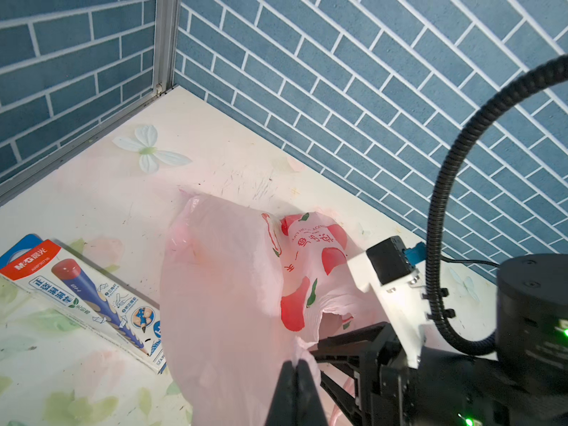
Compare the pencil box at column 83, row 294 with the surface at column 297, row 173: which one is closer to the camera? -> pencil box at column 83, row 294
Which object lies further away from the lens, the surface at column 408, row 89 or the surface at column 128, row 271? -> surface at column 408, row 89
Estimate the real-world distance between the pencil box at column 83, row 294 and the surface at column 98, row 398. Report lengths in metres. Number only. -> 0.097
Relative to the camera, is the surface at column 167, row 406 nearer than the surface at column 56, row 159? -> yes
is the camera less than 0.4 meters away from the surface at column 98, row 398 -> yes
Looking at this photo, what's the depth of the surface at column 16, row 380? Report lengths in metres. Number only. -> 0.215
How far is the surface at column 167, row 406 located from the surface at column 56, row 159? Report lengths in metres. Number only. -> 0.366
